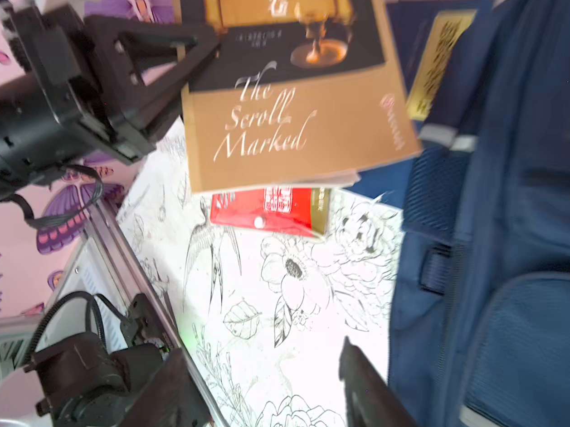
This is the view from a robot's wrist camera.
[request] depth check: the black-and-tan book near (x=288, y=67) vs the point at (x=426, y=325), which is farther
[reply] The point at (x=426, y=325).
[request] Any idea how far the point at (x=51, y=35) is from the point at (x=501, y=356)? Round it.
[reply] Approx. 12 in.
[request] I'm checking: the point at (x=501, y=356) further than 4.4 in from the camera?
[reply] Yep.
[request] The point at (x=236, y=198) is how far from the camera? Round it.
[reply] Approx. 15 in.
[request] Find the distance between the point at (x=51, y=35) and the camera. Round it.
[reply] Approx. 6 in.
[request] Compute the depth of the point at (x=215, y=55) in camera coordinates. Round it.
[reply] Approx. 8 in.
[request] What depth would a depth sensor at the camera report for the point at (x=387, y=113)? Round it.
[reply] Approx. 8 in.
